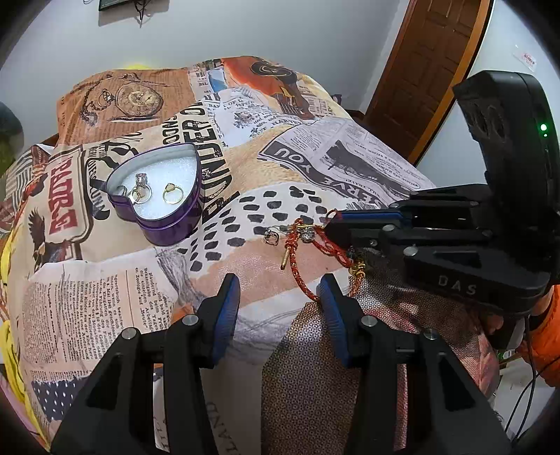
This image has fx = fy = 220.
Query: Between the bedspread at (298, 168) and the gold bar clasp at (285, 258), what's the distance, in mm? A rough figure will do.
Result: 102
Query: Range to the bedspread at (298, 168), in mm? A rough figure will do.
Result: 201
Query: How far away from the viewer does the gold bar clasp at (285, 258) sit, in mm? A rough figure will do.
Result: 133
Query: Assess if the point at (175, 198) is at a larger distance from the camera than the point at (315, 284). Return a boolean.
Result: true
